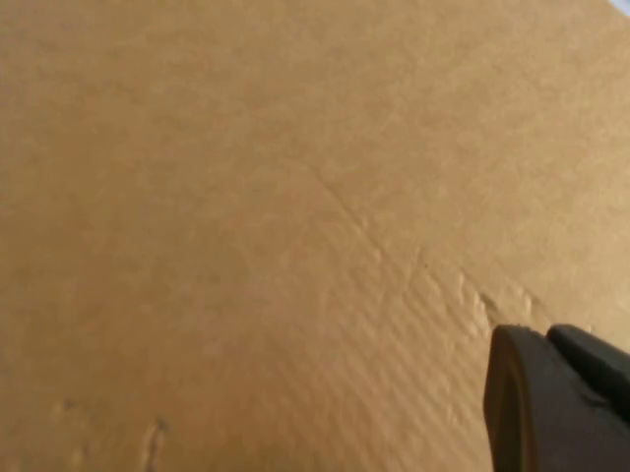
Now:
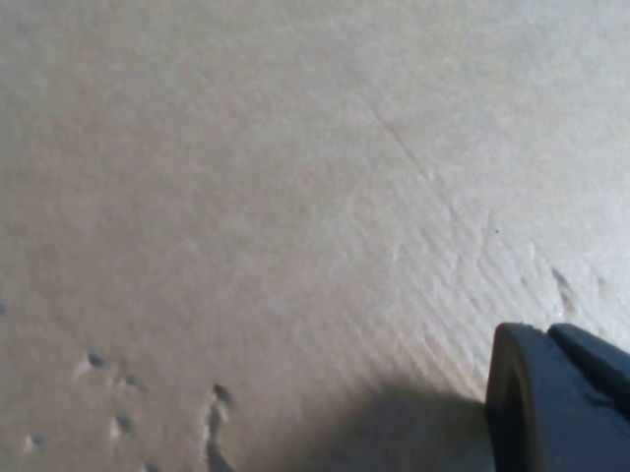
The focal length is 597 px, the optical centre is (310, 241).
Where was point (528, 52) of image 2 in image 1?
[478, 93]
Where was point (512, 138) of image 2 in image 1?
[452, 178]
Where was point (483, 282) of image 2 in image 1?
[407, 314]
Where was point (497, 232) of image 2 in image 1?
[426, 266]
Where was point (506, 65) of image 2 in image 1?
[453, 110]
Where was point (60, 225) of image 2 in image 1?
[47, 304]
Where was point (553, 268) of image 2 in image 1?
[482, 294]
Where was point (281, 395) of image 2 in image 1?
[211, 422]
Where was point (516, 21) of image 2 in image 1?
[468, 64]
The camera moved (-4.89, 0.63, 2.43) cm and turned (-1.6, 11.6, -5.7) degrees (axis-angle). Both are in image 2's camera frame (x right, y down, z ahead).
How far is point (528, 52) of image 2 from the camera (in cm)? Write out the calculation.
Match in image 1: (478, 93)
Lens distortion: small
Without the rotation = (478, 93) rotated by (1.6, -11.6, 5.7) degrees = (368, 92)
Parallax in x = 368 - 528 = -160 px
Pixels from centre = 368 - 310 = 58 px
Depth = (focal length * move right - pixels from centre * move ahead) / parallax = (597 * (-4.89) - 58 * 2.43) / (-160) = (-2919.33 - 140.94) / (-160) = -3060.27 / (-160) = 19.1 cm
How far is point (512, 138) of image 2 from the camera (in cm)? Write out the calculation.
Match in image 1: (452, 178)
Lens distortion: small
Without the rotation = (452, 178) rotated by (1.6, -11.6, 5.7) degrees = (335, 171)
Parallax in x = 335 - 512 = -177 px
Pixels from centre = 335 - 310 = 25 px
Depth = (focal length * move right - pixels from centre * move ahead) / parallax = (597 * (-4.89) - 25 * 2.43) / (-177) = (-2919.33 - 60.75) / (-177) = -2980.08 / (-177) = 16.8 cm
